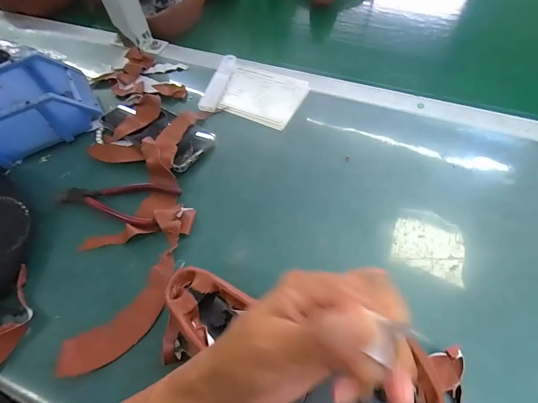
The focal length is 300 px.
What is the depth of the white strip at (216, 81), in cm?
48.4
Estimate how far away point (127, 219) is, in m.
0.360
